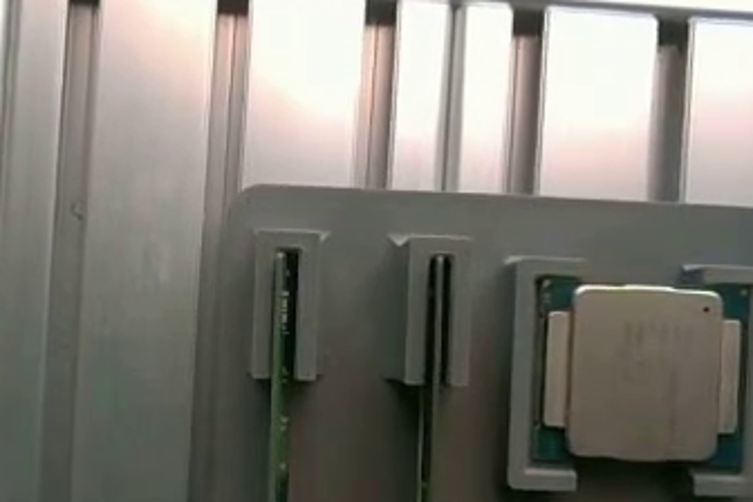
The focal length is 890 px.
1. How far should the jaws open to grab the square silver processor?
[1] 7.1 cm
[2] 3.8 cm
2
